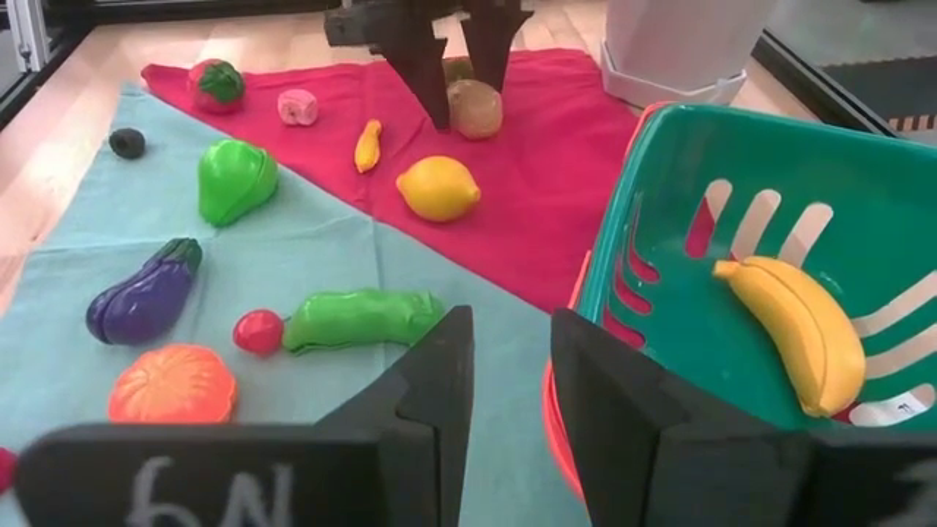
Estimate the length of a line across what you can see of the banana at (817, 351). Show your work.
True span ≈ 8.8 cm
Edge pixels: (755, 256), (851, 403)
Span in the image = √((851 - 755)² + (403 - 256)²) = 176 px
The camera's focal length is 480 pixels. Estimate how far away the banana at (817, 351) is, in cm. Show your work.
Depth = focal length × true span / span in the image = 480 × 8.8 / 176 = 24.0 cm
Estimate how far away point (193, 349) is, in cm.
23.6
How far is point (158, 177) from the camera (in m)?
0.363
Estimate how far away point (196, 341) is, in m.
0.269
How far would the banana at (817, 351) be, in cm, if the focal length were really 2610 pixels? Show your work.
Depth = focal length × true span / span in the image = 2610 × 8.8 / 176 = 130.5 cm
